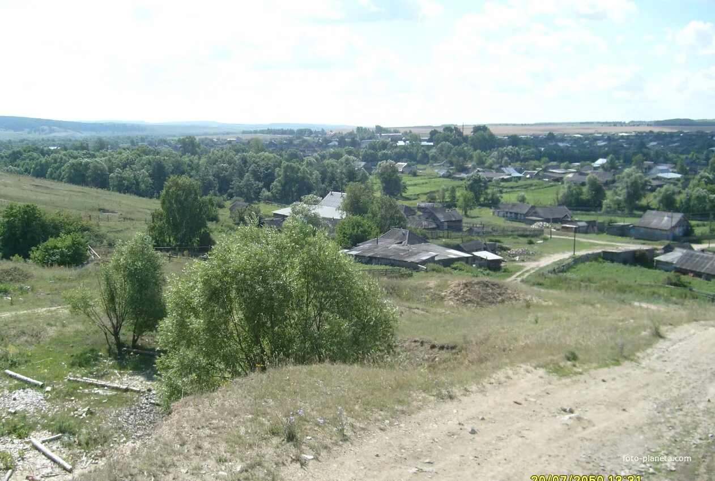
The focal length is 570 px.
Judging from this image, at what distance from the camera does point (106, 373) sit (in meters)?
19.9

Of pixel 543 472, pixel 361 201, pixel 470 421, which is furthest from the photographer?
pixel 361 201

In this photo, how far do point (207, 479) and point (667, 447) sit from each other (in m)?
7.64

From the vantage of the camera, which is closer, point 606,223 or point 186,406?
point 186,406

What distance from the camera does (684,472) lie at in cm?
894

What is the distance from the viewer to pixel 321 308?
1673 cm

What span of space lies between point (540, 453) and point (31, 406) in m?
14.3

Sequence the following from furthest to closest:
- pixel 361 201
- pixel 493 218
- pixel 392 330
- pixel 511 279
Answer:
1. pixel 493 218
2. pixel 361 201
3. pixel 511 279
4. pixel 392 330

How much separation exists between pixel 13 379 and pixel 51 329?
5.06 metres

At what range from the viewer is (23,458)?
42.9 ft

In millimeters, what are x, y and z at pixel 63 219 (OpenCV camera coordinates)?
(-20763, -1499, 40219)

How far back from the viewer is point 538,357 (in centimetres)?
1501

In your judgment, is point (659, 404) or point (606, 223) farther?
point (606, 223)

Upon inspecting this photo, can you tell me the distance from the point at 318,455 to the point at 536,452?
3.58 meters

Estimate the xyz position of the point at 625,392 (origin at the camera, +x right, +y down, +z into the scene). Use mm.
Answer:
(5764, 3269, 12250)

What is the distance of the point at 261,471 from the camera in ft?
28.4

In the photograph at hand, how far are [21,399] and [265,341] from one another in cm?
764

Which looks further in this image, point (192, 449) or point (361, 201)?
point (361, 201)

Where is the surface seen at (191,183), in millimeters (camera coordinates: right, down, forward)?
(-12797, -4382, 43875)

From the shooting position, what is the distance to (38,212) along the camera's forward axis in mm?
38812

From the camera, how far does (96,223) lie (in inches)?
1793

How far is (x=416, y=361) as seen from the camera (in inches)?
685

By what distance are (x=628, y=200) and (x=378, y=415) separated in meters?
71.9
